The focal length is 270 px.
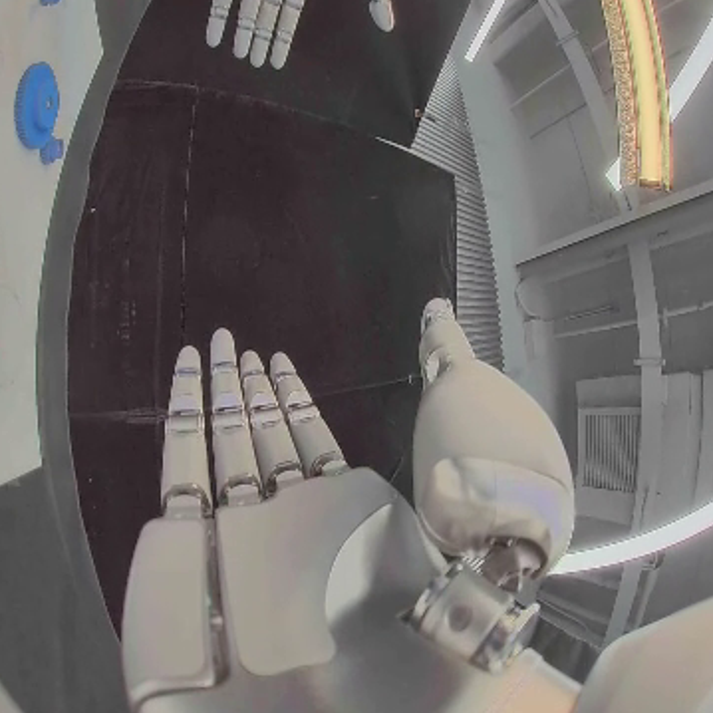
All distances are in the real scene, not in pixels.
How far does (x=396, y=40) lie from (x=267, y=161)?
1.967 feet

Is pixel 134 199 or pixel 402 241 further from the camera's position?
pixel 402 241

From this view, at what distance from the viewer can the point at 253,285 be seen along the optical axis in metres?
0.751

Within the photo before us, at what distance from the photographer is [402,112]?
0.966 meters

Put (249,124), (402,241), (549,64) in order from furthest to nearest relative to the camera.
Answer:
(549,64) → (402,241) → (249,124)

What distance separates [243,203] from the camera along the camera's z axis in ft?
2.355

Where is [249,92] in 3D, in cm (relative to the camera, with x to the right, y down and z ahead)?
(-37.1, -71.1, 69.0)

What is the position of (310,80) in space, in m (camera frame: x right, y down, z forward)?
(-0.161, -0.764, 0.726)

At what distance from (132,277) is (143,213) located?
0.149m

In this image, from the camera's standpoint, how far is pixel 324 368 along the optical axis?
868 millimetres

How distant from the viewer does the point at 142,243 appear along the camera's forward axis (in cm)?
58.3

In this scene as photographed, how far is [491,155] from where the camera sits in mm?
1519

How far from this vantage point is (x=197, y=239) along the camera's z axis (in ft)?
2.174

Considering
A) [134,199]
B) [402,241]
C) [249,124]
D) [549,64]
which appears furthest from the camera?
[549,64]

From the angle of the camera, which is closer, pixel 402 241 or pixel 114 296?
pixel 114 296

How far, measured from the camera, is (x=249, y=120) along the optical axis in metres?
0.696

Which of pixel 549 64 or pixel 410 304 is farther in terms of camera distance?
pixel 549 64

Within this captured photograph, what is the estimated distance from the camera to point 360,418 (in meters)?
0.911

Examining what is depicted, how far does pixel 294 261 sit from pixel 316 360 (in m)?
0.262

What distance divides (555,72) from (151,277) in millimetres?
2906

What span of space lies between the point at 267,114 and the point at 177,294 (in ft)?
1.842

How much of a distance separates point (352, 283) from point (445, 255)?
0.500 m

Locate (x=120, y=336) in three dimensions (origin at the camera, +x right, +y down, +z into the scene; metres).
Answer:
(-0.654, -0.023, 0.576)
